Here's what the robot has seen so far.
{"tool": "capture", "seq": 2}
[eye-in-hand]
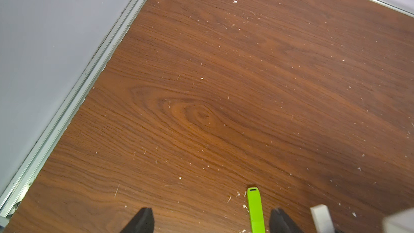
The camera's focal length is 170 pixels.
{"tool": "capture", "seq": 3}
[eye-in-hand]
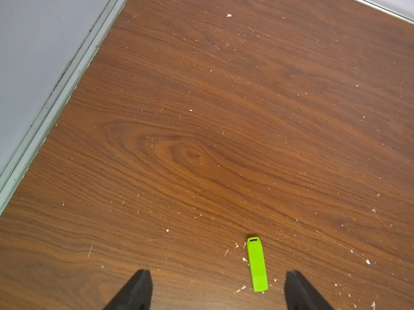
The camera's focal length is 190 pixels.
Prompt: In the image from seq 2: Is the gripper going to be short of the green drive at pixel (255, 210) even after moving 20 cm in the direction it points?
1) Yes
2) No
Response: 2)

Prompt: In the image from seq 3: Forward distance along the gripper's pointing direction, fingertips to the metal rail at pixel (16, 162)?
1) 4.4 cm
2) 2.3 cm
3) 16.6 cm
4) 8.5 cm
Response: 3)

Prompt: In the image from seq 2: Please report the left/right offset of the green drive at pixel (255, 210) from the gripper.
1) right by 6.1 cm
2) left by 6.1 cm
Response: 1)

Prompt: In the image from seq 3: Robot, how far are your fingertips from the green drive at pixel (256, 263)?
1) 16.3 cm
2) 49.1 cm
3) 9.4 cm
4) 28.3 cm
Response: 1)

